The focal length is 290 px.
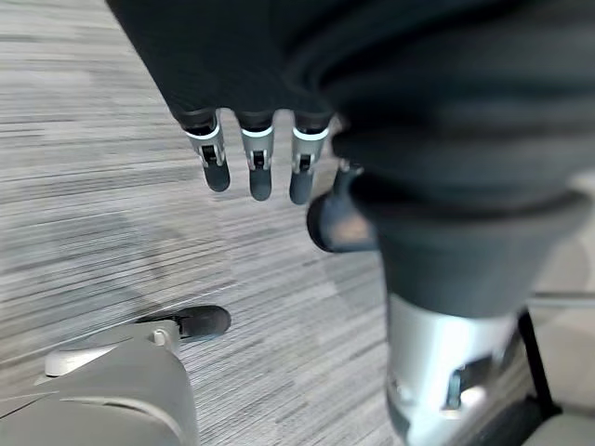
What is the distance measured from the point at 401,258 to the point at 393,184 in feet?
0.059

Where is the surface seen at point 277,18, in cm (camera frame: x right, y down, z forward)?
(-0.5, -4.3, 5.7)

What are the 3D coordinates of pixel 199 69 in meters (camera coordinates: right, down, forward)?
(-0.027, -0.044, 0.075)

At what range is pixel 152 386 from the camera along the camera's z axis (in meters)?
0.242

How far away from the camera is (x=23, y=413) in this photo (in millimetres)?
176

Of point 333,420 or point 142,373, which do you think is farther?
point 333,420

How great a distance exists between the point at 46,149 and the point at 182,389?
0.497 m

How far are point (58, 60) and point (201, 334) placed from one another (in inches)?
22.63

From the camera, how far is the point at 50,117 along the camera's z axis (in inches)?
20.23

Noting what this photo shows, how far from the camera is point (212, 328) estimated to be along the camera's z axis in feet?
1.870

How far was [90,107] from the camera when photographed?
0.547 meters

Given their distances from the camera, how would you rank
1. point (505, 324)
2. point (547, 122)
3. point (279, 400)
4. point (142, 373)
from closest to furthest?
point (547, 122) < point (505, 324) < point (142, 373) < point (279, 400)

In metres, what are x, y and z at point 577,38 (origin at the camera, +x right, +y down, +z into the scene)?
(0.039, -0.029, 0.041)

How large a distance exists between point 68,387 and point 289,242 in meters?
0.527

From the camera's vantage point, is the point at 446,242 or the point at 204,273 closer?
the point at 446,242

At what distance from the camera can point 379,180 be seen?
66 millimetres

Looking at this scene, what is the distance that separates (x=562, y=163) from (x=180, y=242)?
2.001 feet

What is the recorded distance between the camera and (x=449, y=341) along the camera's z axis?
75mm

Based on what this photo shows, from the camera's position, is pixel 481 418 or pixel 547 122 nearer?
pixel 547 122

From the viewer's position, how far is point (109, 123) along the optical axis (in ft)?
1.832

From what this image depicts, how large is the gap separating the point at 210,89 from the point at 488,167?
7.3 centimetres

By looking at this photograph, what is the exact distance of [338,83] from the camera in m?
0.062

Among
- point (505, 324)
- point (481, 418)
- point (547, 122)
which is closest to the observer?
point (547, 122)
